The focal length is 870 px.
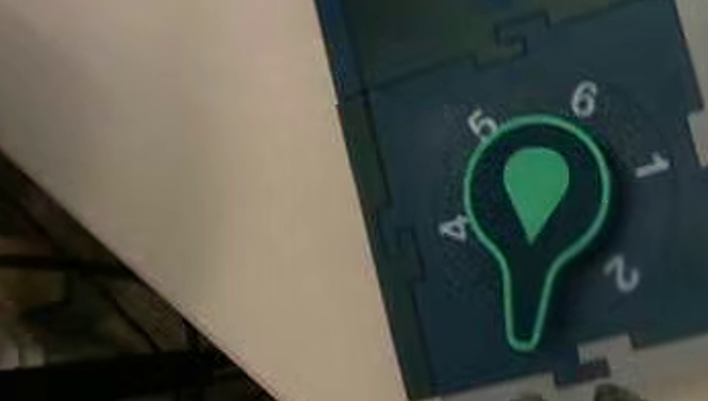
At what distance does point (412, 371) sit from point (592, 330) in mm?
59

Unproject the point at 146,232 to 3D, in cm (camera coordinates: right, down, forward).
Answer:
(-9.2, 1.6, 42.8)

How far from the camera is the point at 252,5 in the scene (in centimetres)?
41.4

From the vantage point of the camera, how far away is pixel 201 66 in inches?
16.65

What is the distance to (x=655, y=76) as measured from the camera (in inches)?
9.80

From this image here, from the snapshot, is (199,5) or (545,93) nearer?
(545,93)

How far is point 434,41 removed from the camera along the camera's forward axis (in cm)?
28.2

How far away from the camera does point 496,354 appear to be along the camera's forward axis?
0.852 feet

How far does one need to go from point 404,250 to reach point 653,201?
0.080 m

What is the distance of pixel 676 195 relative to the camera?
9.51 inches

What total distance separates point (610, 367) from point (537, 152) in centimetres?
6.7

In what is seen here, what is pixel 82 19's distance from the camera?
0.456 m

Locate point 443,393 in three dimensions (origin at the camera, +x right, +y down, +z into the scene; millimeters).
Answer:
(28, 60, 267)

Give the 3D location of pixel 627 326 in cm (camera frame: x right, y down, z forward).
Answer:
(8.0, 3.7, 24.3)

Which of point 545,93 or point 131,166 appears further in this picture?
point 131,166

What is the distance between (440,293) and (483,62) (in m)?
0.074

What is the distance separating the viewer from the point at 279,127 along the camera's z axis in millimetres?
402

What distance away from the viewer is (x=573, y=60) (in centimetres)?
26.1

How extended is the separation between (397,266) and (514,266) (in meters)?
0.050

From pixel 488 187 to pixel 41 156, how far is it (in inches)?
11.16
